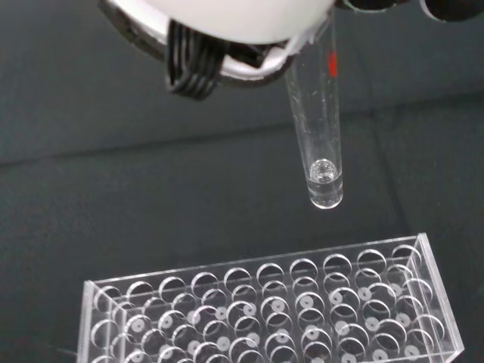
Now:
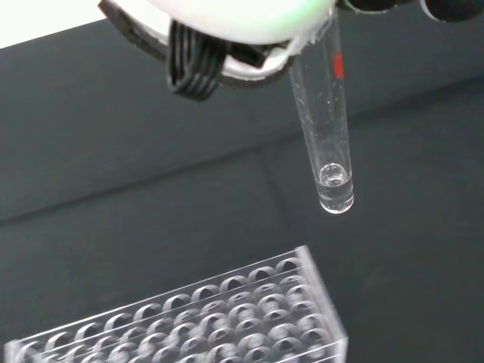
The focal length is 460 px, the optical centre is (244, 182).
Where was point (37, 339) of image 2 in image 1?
[113, 284]
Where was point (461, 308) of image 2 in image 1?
out of view
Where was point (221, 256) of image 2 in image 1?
[318, 229]
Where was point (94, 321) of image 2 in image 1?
[173, 274]
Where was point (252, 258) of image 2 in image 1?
[354, 237]
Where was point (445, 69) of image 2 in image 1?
out of view
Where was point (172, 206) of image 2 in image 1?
[267, 165]
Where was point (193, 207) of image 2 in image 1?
[291, 169]
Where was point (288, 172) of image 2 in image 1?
[407, 146]
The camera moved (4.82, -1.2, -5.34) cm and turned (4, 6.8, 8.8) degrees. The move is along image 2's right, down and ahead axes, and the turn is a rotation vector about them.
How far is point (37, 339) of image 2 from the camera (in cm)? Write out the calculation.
In image 1: (113, 284)
Lens distortion: small
Without the rotation = (113, 284) rotated by (-4, -6.8, -8.8) degrees = (70, 348)
Shift in x = 70 - 37 = 33 px
Pixels from centre = 70 - 244 = -174 px
Depth = (focal length * move right - pixels from centre * move ahead) / shift = (460 * 4.82 - (-174) * (-5.34)) / 33 = (2217.2 - 929.16) / 33 = 1288.04 / 33 = 39.0 cm
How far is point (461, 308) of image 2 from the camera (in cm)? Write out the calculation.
In image 1: out of view, so can't triangulate
Depth ~ 40.7 cm
